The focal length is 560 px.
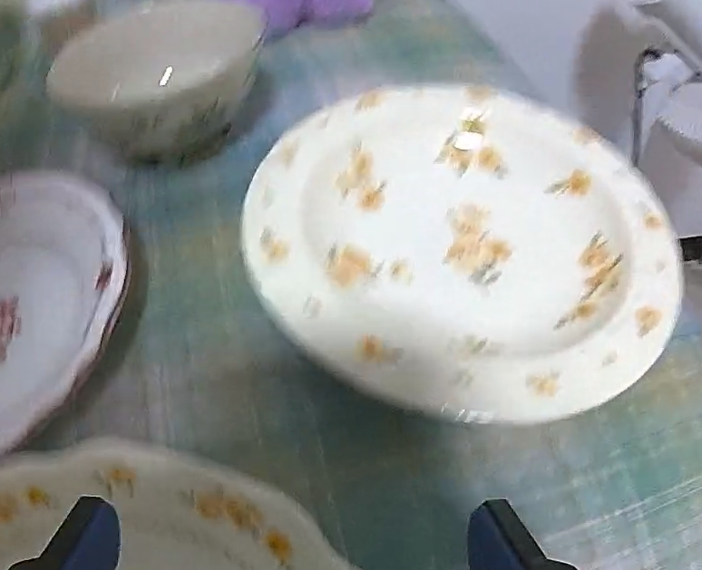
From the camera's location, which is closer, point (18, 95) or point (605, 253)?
point (605, 253)

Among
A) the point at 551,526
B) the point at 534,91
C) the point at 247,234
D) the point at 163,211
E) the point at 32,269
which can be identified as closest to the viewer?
the point at 551,526

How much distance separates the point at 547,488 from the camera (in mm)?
205

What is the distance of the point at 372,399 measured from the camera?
229 mm

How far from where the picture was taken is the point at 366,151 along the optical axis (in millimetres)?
293

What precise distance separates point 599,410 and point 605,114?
705 millimetres

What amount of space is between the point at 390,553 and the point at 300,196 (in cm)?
16.1

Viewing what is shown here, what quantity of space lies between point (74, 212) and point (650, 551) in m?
0.312

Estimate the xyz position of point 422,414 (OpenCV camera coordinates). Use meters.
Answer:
(0.030, 0.053, 0.224)

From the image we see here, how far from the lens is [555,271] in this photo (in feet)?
0.852

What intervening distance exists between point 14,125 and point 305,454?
0.343 meters

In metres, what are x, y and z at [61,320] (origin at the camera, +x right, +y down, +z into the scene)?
(-0.139, 0.014, 0.244)

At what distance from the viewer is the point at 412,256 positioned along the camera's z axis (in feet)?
0.879

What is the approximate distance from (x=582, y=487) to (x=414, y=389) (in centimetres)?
8.6

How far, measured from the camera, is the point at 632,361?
0.203 meters

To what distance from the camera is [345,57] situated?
1.285 ft

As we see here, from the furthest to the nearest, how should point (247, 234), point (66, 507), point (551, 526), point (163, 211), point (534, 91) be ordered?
point (534, 91) → point (163, 211) → point (247, 234) → point (551, 526) → point (66, 507)

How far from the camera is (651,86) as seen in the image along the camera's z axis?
1.762 feet

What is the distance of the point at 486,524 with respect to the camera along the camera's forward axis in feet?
0.327

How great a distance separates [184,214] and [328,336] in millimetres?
133

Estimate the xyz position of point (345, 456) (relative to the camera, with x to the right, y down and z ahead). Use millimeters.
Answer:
(-2, 67, 213)

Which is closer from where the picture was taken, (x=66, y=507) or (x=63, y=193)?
(x=66, y=507)
